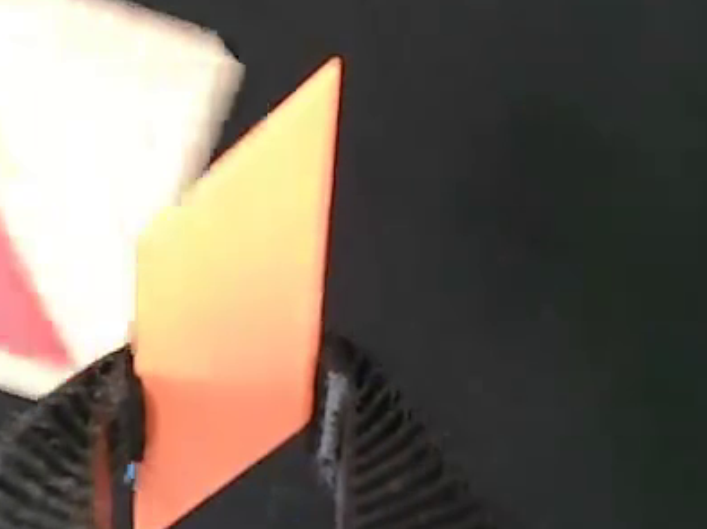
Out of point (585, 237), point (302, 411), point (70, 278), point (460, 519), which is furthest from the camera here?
point (585, 237)

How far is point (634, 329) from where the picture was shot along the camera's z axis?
0.292 m

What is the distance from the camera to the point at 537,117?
27.3cm

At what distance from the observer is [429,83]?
10.40 inches

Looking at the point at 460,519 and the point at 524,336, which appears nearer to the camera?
the point at 460,519

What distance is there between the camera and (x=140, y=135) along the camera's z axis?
247 mm

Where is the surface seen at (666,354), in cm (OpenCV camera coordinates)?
(10.6, 3.1, 29.6)

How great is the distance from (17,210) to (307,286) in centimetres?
16.0

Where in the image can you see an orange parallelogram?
[230,264]

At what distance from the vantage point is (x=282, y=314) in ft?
0.387

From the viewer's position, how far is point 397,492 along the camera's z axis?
0.097 m

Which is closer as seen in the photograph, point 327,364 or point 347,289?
point 327,364

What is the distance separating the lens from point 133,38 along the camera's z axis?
24.1 cm

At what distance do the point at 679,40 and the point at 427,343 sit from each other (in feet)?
0.418

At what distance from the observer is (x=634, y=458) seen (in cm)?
30.1

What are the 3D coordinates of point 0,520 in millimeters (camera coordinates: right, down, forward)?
(-39, 29, 87)

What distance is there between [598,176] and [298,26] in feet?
0.363

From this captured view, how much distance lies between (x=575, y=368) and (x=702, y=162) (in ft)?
0.264
